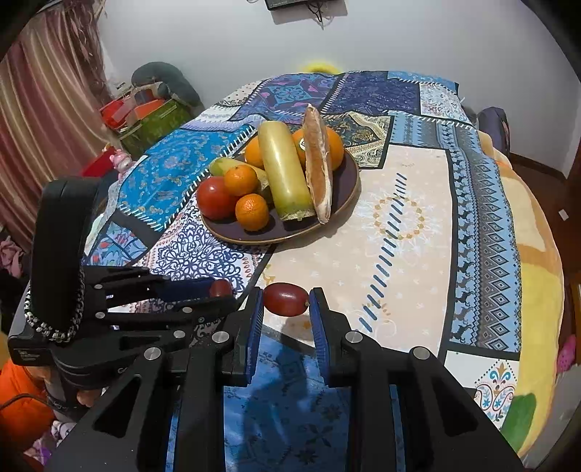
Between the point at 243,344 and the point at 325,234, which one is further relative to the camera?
the point at 325,234

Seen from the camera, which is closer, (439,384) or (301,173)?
(439,384)

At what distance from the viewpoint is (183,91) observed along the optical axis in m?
1.199

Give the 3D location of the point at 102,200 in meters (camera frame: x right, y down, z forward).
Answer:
(-0.857, -0.188, 0.795)

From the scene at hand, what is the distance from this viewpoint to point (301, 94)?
46.0cm

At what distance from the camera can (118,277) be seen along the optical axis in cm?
14.7

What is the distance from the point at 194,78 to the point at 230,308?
66.07 inches

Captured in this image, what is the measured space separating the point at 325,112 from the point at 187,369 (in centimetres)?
47.4

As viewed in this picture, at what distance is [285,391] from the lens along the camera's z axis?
132 millimetres

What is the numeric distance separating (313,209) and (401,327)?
0.414 feet

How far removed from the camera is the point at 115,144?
1.217 m

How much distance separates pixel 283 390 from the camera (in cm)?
13.3

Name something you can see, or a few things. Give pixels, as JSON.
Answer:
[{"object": "plate", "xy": [337, 203]}, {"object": "yellow blanket", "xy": [537, 290]}]

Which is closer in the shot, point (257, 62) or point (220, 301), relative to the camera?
point (220, 301)

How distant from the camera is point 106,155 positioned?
0.764m

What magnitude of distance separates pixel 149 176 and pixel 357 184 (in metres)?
0.368

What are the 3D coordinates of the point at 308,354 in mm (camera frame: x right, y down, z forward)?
(18, 83, 149)

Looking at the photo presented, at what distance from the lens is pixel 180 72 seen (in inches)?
43.66
